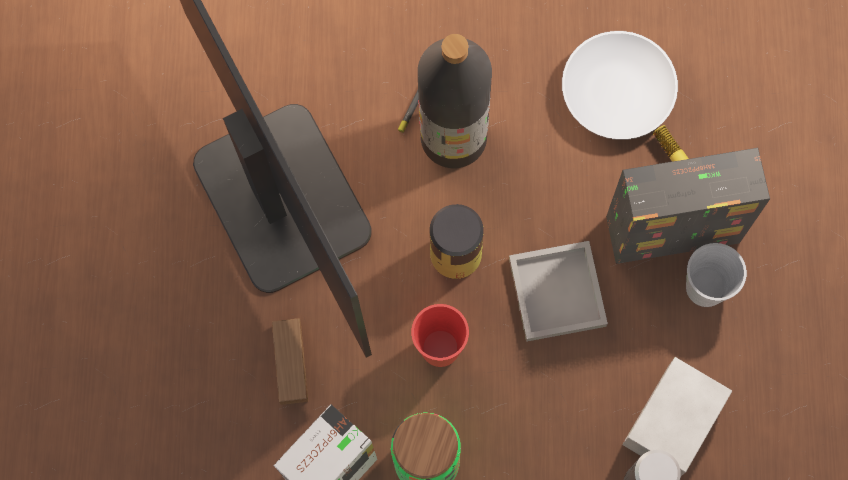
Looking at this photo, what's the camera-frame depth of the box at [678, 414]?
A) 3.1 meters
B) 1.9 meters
B
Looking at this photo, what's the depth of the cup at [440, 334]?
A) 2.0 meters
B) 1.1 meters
A
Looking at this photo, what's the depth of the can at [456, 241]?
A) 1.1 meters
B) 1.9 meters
B
